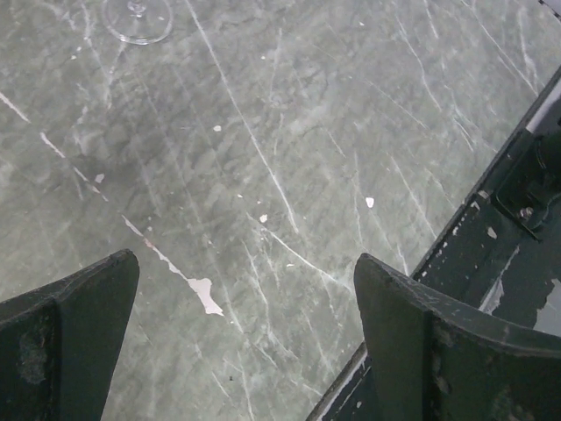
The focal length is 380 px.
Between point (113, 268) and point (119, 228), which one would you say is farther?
point (119, 228)

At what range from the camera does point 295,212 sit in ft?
1.12

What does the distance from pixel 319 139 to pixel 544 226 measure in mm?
252

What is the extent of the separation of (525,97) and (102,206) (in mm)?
487

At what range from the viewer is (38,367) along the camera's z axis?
8.0 cm

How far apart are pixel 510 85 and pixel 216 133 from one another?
0.37 meters

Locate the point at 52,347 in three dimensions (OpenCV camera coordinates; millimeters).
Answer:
(-53, 32, 85)

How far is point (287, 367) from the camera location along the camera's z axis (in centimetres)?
29.9

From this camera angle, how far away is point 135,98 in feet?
1.10

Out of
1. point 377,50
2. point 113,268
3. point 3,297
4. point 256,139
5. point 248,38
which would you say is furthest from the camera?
point 377,50

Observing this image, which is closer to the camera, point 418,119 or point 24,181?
point 24,181

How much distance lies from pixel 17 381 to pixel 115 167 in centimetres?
26.3

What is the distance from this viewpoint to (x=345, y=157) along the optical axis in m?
0.37

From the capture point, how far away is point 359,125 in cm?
39.0

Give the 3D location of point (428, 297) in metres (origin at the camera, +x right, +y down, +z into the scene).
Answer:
(0.038, 0.022, 0.099)

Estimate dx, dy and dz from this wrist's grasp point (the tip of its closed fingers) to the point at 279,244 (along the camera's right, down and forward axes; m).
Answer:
(0.013, 0.011, 0.180)

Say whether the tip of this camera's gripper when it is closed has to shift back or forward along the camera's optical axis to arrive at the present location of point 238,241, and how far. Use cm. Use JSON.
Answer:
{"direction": "forward", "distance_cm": 17.1}

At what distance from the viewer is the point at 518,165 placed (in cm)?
41.7

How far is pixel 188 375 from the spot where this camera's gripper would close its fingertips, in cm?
17.5

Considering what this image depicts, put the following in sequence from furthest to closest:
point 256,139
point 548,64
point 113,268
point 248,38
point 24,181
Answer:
point 548,64
point 248,38
point 256,139
point 24,181
point 113,268

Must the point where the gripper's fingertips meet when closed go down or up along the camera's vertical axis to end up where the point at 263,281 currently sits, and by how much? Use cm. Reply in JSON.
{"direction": "down", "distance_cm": 4.0}

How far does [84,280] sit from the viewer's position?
10.4cm

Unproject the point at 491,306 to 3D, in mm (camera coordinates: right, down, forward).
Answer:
(195, 89, 358)

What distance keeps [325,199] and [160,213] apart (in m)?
0.15

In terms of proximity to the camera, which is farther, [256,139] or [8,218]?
[256,139]

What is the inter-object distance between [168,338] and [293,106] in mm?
242

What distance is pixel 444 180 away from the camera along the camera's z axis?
15.60 inches
